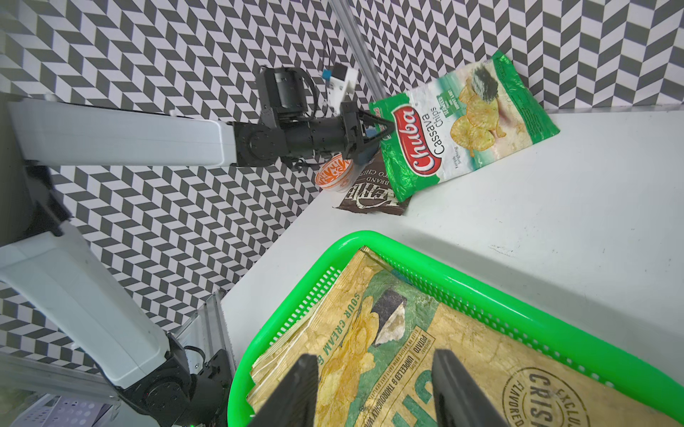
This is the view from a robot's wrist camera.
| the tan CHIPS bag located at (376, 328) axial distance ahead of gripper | 11.2 cm |
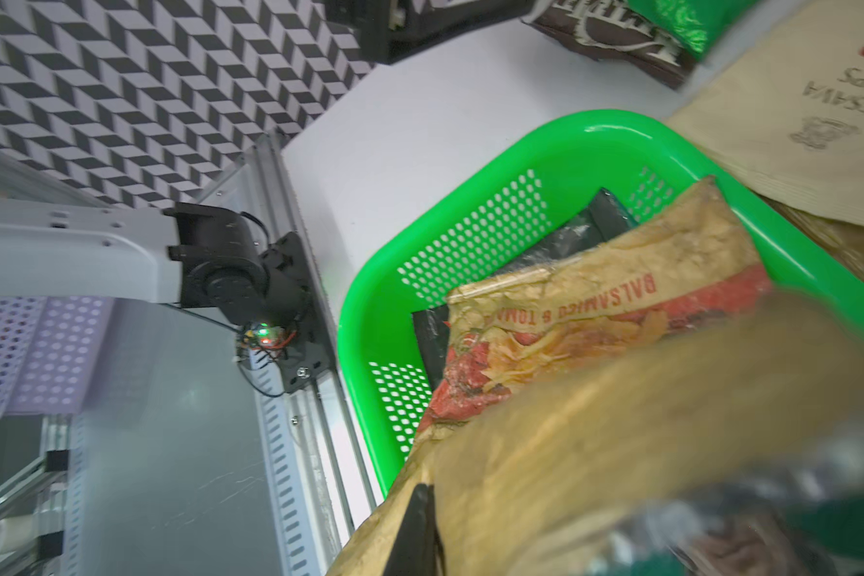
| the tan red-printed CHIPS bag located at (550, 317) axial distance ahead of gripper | 14.8 cm |
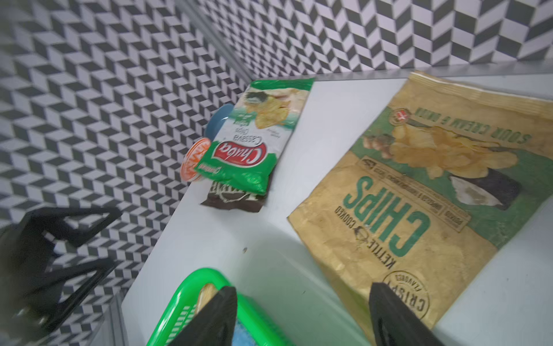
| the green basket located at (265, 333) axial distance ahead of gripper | 4.1 cm |
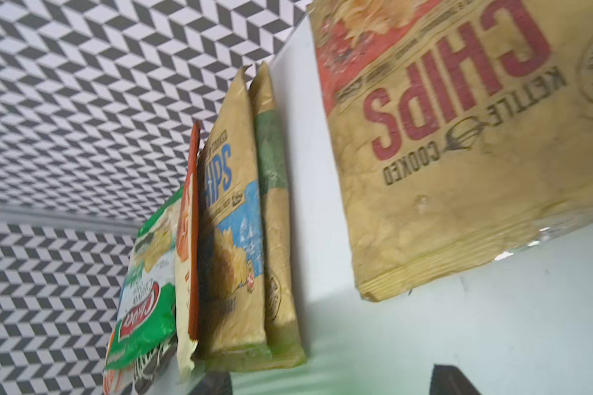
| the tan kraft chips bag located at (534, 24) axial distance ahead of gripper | 12.2 cm |
